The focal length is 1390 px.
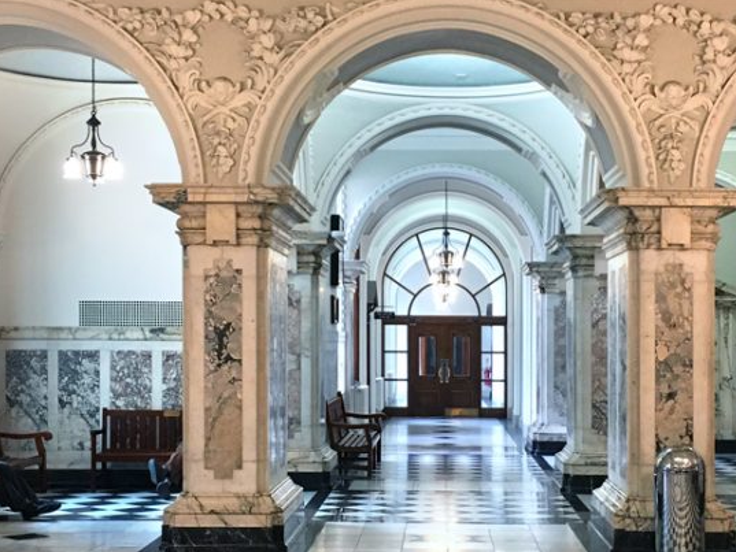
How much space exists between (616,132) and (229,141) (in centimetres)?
270

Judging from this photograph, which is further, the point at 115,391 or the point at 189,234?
the point at 115,391

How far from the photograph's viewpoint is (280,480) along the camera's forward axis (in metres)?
10.4

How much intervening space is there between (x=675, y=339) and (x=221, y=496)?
3.31 m

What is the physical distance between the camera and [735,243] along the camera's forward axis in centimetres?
1943

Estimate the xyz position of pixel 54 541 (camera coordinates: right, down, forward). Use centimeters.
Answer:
(-230, 195, 1043)

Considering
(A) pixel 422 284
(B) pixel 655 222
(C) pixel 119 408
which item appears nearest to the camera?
(B) pixel 655 222

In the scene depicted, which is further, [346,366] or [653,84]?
[346,366]

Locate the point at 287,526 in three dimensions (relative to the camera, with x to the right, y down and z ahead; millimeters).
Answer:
(-584, 1821, 10194)

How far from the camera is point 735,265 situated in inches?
766

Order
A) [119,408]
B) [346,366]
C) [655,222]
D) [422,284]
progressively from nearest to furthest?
[655,222] → [119,408] → [346,366] → [422,284]

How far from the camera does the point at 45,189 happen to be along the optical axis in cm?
1453

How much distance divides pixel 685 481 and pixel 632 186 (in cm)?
205

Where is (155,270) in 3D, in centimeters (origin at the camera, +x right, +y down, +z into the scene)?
(-221, -6, 1463)

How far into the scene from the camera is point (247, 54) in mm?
9725

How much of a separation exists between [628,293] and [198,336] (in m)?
3.02

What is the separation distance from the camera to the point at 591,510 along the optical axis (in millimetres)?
11685

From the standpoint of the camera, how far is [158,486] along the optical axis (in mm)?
12806

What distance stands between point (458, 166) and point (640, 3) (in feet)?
30.0

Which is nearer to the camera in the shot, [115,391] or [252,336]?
[252,336]

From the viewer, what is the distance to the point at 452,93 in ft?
48.8

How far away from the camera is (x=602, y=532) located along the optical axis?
10.3m

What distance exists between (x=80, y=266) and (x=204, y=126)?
5.29m
